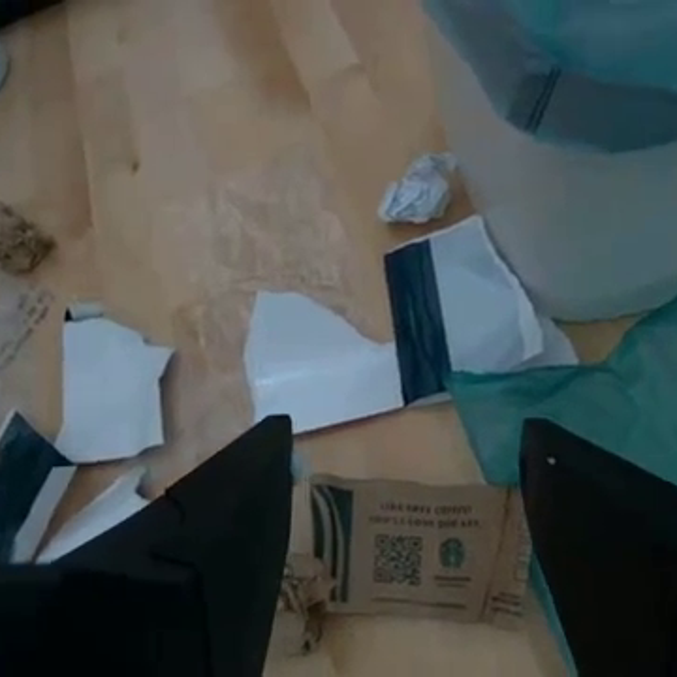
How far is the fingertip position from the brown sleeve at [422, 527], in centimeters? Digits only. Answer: 19.0
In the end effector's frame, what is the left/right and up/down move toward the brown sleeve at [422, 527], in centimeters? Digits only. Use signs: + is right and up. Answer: [2.3, -12.6]
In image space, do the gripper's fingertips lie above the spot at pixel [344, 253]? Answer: no
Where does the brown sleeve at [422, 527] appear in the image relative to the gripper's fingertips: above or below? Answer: below
